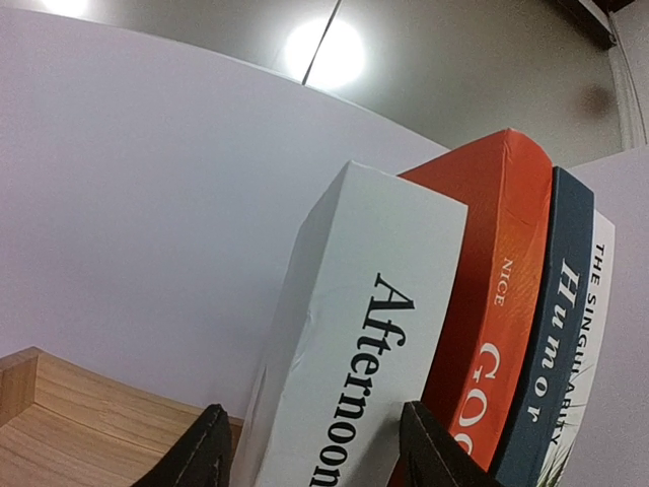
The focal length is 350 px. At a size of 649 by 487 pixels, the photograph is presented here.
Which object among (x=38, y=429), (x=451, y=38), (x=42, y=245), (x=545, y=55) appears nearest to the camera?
(x=38, y=429)

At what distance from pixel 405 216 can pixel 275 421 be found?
0.074m

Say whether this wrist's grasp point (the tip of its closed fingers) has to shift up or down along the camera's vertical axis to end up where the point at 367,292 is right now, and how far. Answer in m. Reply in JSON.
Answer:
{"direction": "up", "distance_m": 0.038}

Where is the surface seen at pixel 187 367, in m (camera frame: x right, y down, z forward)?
(-0.175, 0.166, 0.426)

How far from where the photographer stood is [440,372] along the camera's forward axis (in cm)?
13.1

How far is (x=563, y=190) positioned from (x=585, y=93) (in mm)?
1178

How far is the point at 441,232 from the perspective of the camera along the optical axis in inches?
4.28

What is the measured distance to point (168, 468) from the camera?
0.195ft

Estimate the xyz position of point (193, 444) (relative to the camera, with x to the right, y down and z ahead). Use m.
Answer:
(-0.029, 0.047, 0.069)

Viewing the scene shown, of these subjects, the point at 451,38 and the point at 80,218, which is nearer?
the point at 80,218

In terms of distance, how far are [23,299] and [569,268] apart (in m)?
0.590

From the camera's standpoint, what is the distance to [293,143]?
1.656 ft

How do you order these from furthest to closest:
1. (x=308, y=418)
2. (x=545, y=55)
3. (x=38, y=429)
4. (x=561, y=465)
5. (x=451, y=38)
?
1. (x=545, y=55)
2. (x=451, y=38)
3. (x=38, y=429)
4. (x=561, y=465)
5. (x=308, y=418)

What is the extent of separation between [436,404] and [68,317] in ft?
1.548

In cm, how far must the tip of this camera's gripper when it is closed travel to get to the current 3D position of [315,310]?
3.3

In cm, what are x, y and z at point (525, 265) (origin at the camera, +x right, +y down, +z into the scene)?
(8.9, 0.9, 13.1)

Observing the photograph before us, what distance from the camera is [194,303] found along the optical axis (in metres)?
0.440

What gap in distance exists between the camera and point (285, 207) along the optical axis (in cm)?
48.9

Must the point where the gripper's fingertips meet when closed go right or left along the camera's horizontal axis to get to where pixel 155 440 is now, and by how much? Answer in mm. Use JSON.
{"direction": "left", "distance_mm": 139}

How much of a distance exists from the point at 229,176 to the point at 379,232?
1.328 feet

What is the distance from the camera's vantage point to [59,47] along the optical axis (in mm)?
408

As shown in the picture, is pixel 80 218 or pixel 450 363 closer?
pixel 450 363

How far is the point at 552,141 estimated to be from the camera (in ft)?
2.472

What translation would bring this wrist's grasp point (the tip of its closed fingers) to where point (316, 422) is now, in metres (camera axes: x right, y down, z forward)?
(0.000, 0.002, 0.003)

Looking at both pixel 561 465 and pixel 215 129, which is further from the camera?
pixel 215 129

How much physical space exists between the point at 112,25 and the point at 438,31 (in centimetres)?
68.4

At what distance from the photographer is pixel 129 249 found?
1.388ft
